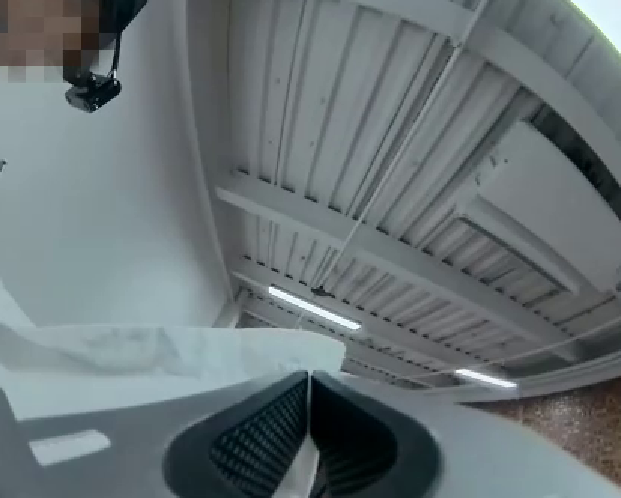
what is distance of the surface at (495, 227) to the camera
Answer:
4.2 feet
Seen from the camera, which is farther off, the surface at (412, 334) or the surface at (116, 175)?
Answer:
The surface at (412, 334)
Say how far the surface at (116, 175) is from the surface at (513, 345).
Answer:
17.1 feet
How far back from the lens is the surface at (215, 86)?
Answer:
4.7 feet
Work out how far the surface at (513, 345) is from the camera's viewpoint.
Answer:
9.1 feet
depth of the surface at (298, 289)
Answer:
11.8 feet
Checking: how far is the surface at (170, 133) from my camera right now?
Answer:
4.6 feet
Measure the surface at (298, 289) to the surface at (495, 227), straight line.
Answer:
9.3 feet
